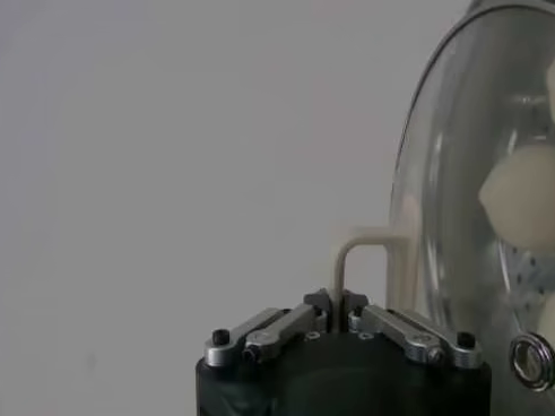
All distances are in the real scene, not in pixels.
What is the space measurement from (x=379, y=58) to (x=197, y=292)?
39.8 cm

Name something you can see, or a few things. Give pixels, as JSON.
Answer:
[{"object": "round glass lid", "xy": [447, 226]}]

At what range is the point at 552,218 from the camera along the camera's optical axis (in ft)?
0.730

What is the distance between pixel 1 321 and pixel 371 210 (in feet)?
1.767

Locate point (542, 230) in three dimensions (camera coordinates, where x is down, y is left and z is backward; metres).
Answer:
(0.015, -0.174, -0.228)

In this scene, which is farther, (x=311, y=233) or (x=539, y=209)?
(x=311, y=233)

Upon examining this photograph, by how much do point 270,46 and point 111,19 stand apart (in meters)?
0.212

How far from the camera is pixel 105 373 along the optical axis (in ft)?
1.798

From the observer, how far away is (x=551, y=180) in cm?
22.1

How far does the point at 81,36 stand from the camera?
1.675 feet

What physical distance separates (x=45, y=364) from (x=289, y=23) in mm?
577

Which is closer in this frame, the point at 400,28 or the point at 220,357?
the point at 220,357

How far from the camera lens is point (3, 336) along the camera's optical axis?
55.7 centimetres

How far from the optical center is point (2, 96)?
1.739 feet

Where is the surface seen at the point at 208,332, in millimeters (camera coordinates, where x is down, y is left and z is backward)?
(174, 95, -530)

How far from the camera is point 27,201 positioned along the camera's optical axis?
1.778ft

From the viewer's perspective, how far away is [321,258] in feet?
1.632
